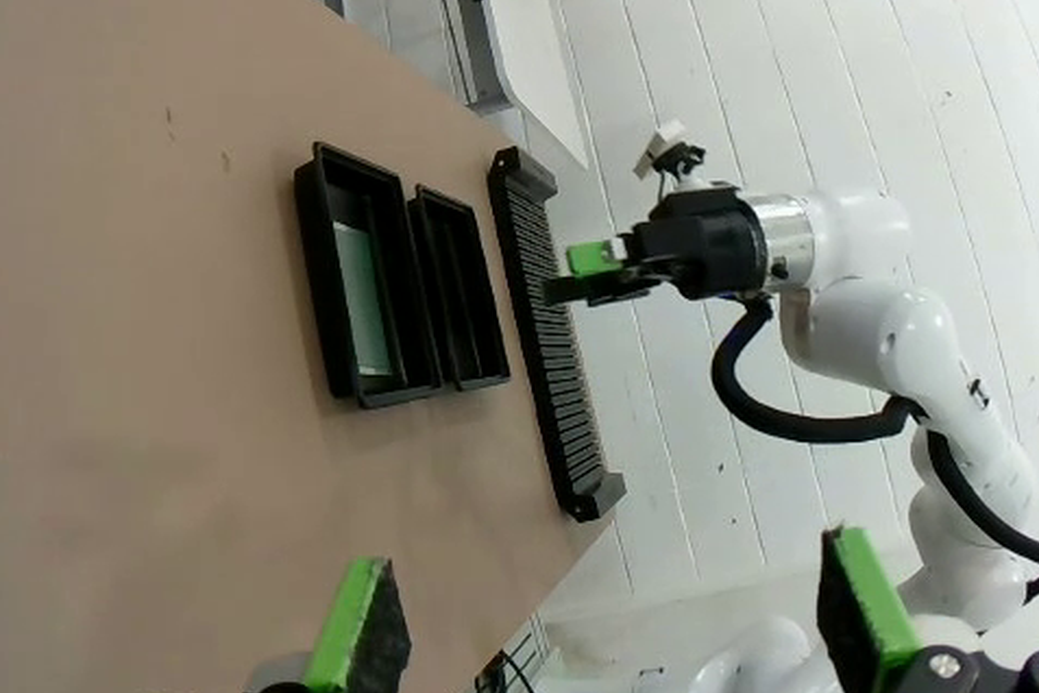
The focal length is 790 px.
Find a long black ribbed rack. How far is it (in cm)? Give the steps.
Location: (552, 347)
Edge pixels: (510, 147), (595, 518)
Size in pixels = √((595 - 510)² + (518 - 147)²) = 381 px
True size ≈ 47.4 cm
Distance = focal length · true size / size in pixels = 790 · 47.4 / 381 = 98.3 cm
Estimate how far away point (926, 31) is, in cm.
204.3
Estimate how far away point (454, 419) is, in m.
0.700
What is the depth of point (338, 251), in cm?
51.3
